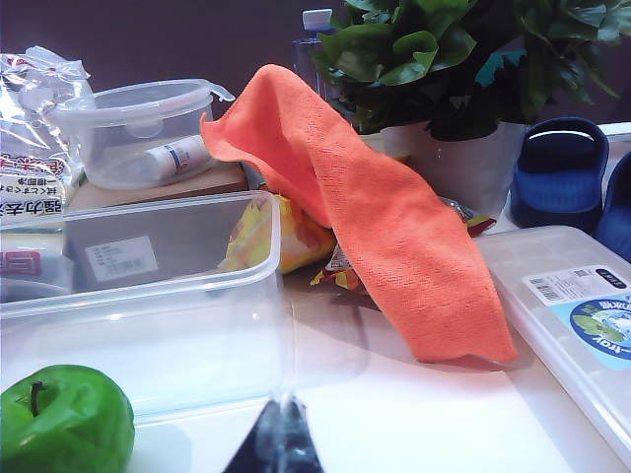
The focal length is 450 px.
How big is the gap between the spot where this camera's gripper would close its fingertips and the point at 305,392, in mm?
229

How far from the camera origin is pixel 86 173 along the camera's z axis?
481mm

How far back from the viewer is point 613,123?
67.3 cm

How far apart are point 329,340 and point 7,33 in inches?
24.59

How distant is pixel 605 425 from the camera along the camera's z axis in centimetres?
23.0

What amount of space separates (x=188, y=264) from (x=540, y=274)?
31.8cm

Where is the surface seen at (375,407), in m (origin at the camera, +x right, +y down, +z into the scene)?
(0.035, 0.113, 0.296)

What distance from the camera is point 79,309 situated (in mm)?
274

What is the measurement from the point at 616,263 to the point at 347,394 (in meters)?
0.235

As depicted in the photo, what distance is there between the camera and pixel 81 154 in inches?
18.25

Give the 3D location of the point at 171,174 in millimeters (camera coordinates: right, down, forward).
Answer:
(-154, -62, 462)

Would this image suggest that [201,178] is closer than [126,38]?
Yes

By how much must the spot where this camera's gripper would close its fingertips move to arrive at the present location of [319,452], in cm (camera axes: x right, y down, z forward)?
(0.8, 9.4, 17.5)

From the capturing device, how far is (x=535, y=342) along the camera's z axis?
0.959 ft

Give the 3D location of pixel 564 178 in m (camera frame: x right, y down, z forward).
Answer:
(0.284, -0.066, 0.525)

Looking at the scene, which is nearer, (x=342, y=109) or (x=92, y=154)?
(x=342, y=109)

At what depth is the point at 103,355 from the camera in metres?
0.290

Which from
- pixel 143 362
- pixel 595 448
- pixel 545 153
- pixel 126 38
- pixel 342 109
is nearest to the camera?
pixel 595 448

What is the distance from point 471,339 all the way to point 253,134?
0.250 metres

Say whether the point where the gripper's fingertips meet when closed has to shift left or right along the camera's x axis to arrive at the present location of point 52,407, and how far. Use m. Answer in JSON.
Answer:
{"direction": "left", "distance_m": 0.128}

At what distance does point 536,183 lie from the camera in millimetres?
522

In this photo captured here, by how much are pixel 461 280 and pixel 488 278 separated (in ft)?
0.056

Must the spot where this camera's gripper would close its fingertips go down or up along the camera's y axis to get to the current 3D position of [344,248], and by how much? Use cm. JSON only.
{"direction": "up", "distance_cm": 2.7}

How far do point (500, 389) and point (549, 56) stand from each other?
0.835 feet

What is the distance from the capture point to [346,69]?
37.6cm

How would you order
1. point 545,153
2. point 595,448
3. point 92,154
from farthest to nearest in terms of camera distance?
point 545,153
point 92,154
point 595,448
